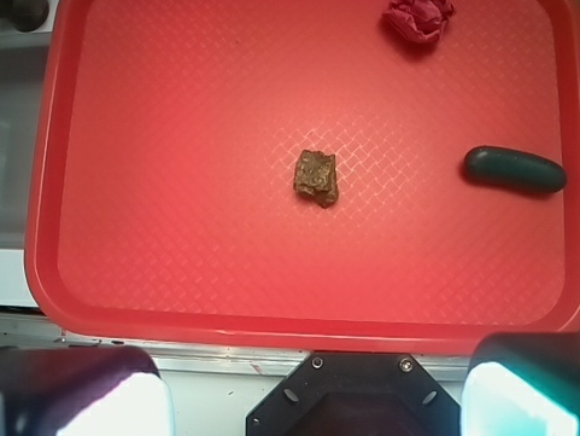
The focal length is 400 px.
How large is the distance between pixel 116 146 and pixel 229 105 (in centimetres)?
7.9

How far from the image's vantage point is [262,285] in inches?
9.73

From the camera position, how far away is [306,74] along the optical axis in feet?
0.86

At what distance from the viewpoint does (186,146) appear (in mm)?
259

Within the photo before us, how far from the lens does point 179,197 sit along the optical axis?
0.26 m

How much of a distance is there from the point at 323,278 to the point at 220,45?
168mm

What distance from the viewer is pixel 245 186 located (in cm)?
25.5

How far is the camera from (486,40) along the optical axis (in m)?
0.26

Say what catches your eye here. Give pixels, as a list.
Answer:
- plastic pickle (514, 169)

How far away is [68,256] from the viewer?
25.7cm

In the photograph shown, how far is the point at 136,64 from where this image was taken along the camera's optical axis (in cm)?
26.7

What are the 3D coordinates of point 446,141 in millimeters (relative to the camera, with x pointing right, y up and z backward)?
(101, 49, -253)

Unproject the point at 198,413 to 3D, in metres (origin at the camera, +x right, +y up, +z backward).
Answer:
(-0.059, -0.125, -0.249)

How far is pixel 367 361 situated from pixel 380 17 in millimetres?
222

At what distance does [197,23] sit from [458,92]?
0.18 m
